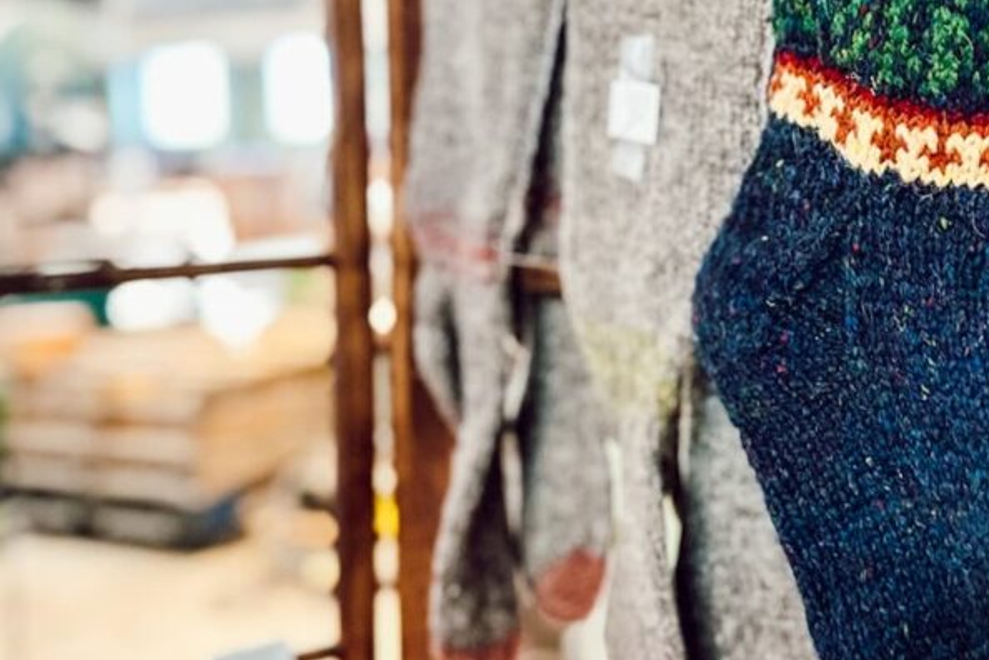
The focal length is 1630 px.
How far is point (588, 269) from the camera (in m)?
0.595
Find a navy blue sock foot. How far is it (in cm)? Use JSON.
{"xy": [896, 450], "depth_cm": 45.6}
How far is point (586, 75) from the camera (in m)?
0.599
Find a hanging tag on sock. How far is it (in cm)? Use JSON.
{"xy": [635, 107], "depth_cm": 57.2}
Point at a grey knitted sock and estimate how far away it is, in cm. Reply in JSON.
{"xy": [700, 70], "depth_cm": 54.8}
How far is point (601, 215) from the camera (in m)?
0.591
